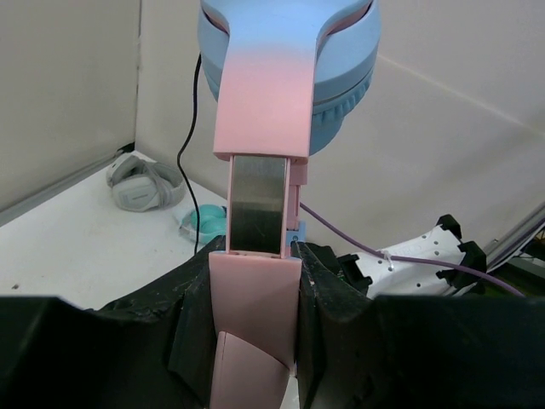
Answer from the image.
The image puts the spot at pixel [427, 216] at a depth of eighty-three centimetres.
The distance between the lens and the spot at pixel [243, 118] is ten centimetres.
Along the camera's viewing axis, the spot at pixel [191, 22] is eighty centimetres out.
